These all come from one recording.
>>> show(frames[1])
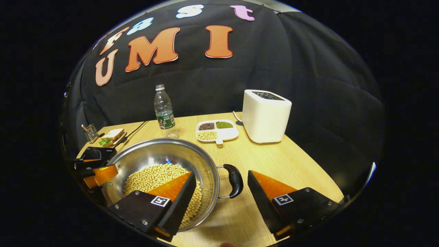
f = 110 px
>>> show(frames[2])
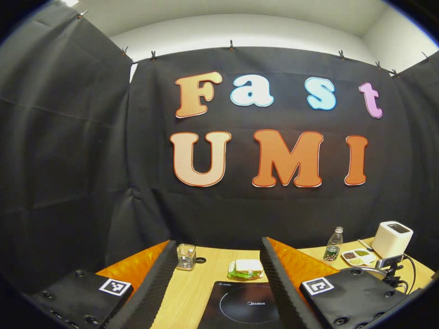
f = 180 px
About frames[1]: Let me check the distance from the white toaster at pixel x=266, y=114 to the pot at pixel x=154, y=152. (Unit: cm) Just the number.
31.1
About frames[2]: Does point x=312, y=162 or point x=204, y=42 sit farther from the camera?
point x=204, y=42
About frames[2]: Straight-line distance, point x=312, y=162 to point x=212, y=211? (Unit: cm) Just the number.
58.7
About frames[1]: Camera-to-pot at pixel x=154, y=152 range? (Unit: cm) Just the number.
23.4
